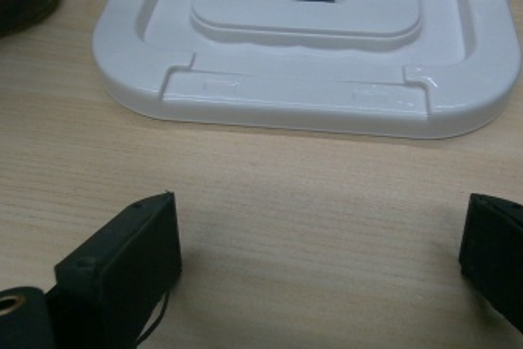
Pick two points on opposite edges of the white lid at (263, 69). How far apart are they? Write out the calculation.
Real size ≈ 15.5 cm
Edge pixels: (100, 69), (519, 69)
Size in pixels = 519 - 100 = 419 px
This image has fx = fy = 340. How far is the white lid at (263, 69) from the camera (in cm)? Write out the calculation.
Distance from the camera = focal length * real size / size in pixels = 340 * 15.5 / 419 = 12.6 cm
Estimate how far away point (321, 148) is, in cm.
12.5
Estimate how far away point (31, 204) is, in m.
0.12
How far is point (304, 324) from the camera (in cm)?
9.6
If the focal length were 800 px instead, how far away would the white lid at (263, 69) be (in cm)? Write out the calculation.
Distance from the camera = focal length * real size / size in pixels = 800 * 15.5 / 419 = 29.6 cm
